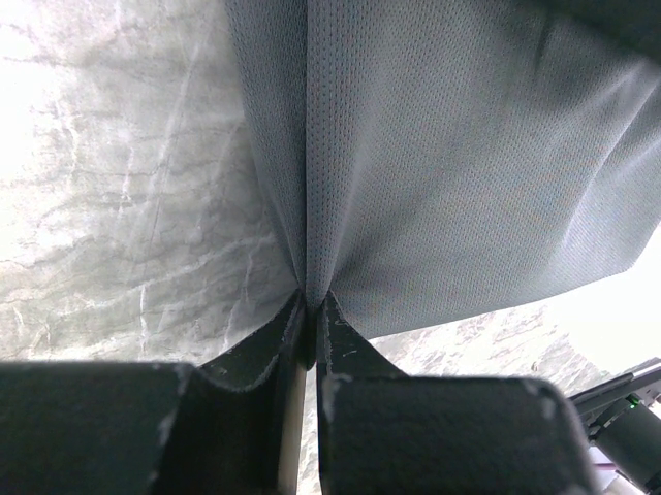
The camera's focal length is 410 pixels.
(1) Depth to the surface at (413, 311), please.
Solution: about 17.2 centimetres
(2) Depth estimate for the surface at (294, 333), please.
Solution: about 10.1 centimetres
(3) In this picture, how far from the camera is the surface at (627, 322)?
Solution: about 31.7 centimetres
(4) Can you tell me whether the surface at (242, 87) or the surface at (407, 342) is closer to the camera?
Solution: the surface at (242, 87)
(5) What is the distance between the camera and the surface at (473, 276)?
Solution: about 17.5 centimetres
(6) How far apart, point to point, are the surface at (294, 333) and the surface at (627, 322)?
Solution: about 32.8 centimetres
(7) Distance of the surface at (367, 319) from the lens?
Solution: about 16.4 centimetres
